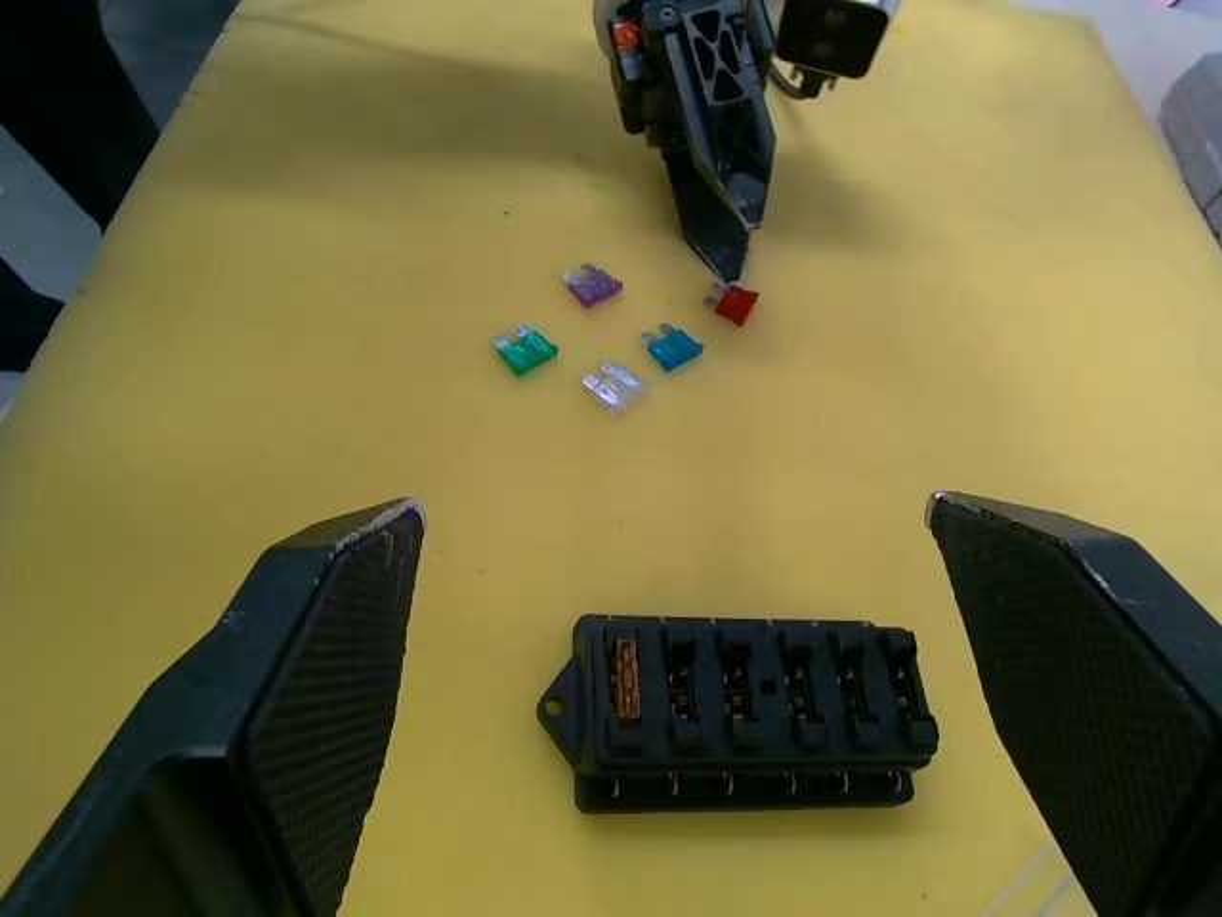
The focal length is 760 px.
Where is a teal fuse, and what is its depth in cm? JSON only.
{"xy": [524, 352], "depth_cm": 26.0}
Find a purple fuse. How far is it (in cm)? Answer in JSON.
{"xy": [592, 285], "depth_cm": 28.4}
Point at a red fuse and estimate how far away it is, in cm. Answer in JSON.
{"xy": [736, 304], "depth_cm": 28.8}
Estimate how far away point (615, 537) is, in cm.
23.1
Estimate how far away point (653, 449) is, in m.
0.252
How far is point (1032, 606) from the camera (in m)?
0.081
